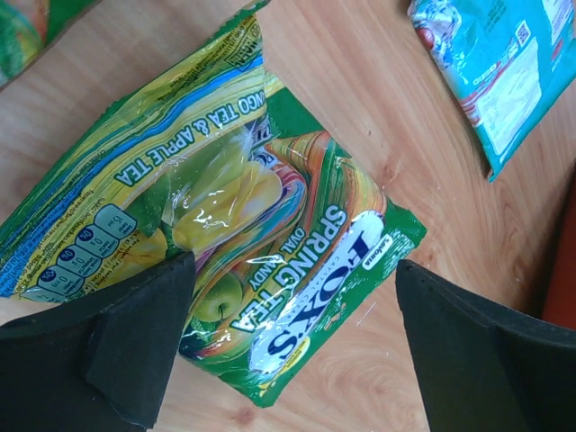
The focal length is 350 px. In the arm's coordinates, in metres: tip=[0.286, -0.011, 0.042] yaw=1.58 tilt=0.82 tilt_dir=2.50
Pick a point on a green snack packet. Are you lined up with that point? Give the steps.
Green snack packet: at (209, 164)
Where the gripper would land if lowered straight down: (291, 262)
Offset right in the image ≈ -0.034 m
Offset up in the image ≈ 0.042 m
Image right, in the arm's axes = (cos(yaw), sin(yaw)) = (cos(1.58), sin(1.58)) = (-0.009, 1.000)
Image up, in the arm's axes = (-sin(yaw), cos(yaw)) = (-1.000, -0.009)
Move = offset right * image right + offset up * image up = -0.034 * (-0.009, 1.000) + 0.042 * (-1.000, -0.009) = (-0.042, -0.034) m
New position = tip + move = (0.286, -0.011) + (-0.042, -0.034) = (0.244, -0.045) m
Distance to move = sqrt((-0.042)^2 + (-0.034)^2) = 0.054 m
Lined up (within 0.02 m)? 0.054 >= 0.02, so no
